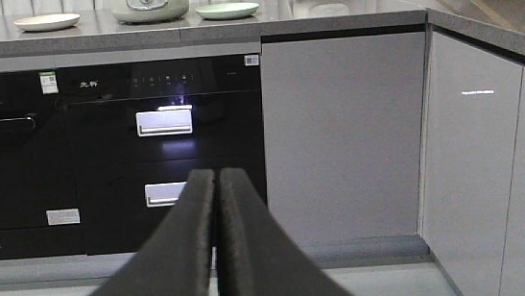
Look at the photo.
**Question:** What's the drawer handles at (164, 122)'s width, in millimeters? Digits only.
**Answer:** 86

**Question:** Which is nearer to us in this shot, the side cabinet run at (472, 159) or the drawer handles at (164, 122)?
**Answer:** side cabinet run

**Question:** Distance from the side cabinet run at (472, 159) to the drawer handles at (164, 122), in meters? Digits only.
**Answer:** 0.810

